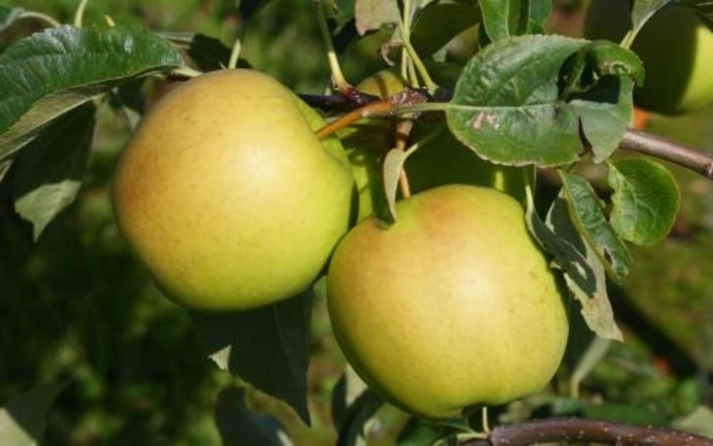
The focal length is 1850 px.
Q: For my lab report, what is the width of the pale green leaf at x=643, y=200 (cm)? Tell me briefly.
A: Somewhere near 2.1 cm.
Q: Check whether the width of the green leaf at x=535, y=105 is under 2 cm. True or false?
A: False.
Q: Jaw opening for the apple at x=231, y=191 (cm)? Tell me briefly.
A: I'd put it at 7.2 cm.
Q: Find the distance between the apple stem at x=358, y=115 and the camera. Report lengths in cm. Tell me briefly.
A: That's 56.4 cm.
